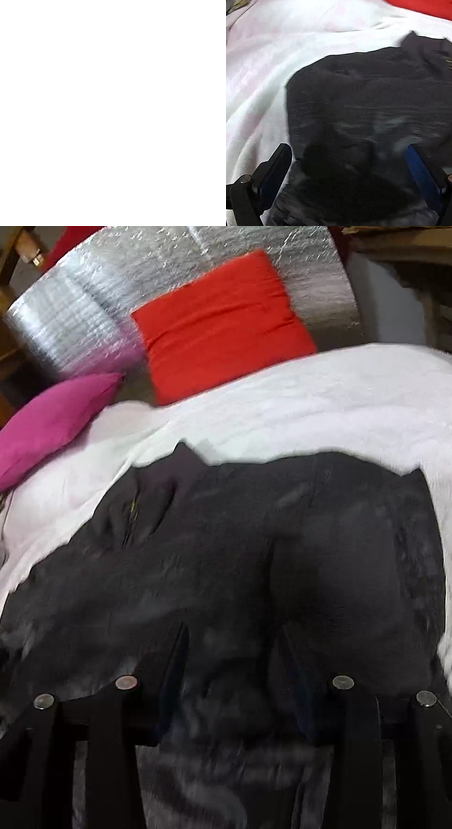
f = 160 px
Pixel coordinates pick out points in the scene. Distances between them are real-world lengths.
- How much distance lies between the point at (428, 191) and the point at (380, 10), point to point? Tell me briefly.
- Looks like 46.3 centimeters.
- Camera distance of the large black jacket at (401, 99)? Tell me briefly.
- Roughly 16.4 centimeters from the viewpoint.
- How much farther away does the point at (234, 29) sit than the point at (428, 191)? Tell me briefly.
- About 30.5 centimeters.
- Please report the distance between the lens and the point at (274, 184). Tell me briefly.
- It's roughly 8.2 centimeters from the lens.
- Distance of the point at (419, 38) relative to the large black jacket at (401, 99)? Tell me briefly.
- Approximately 21.5 centimeters.
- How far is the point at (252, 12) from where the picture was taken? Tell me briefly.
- Maybe 36.2 centimeters.
